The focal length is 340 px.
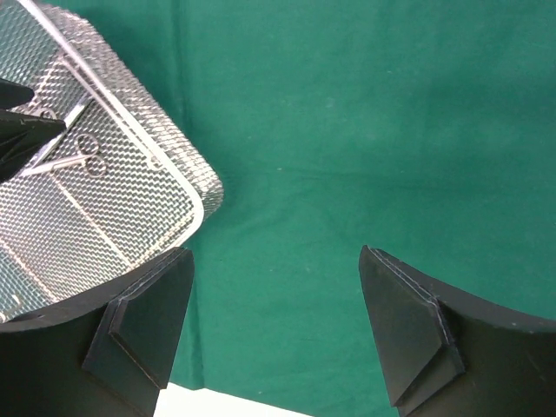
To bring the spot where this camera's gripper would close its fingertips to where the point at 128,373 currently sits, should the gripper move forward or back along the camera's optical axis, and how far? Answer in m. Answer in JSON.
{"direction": "back", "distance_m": 0.064}

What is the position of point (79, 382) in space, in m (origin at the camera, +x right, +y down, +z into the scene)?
(-0.038, 0.034, 0.065)

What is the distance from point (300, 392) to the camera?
15.80 inches

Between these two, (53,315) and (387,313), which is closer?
(53,315)

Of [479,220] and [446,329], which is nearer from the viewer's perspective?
[446,329]

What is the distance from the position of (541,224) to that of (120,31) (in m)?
0.411

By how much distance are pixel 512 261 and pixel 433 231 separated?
69 millimetres

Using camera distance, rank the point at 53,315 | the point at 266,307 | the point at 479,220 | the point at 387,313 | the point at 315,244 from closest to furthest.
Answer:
the point at 53,315 < the point at 387,313 < the point at 479,220 < the point at 315,244 < the point at 266,307

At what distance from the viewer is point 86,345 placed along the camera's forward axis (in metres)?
0.068

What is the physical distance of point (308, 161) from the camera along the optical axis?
0.313 m

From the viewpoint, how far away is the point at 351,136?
0.296 meters

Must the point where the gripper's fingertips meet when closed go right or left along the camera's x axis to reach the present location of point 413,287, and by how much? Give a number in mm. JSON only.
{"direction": "right", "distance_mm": 41}

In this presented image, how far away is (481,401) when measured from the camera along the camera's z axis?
65 millimetres

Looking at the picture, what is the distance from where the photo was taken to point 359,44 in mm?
272

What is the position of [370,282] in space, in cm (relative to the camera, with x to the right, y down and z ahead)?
(3.6, 2.9, 13.1)

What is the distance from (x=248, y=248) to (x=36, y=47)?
29.3 cm

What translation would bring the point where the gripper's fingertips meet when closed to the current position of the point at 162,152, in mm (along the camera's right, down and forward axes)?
(-89, -63, 127)

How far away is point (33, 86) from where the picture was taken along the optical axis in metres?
0.368

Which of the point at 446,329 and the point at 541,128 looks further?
the point at 541,128

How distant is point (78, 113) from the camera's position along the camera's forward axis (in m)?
0.362

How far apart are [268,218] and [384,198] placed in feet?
0.367

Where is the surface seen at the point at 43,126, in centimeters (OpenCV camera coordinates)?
(-20.6, -7.1, 29.8)

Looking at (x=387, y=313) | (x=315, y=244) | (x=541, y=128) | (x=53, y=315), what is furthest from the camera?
(x=315, y=244)

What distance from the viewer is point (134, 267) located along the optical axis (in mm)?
410

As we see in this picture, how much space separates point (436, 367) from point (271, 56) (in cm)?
27.6

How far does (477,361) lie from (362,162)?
0.823 ft

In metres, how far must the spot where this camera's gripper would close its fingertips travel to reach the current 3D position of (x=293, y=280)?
0.216
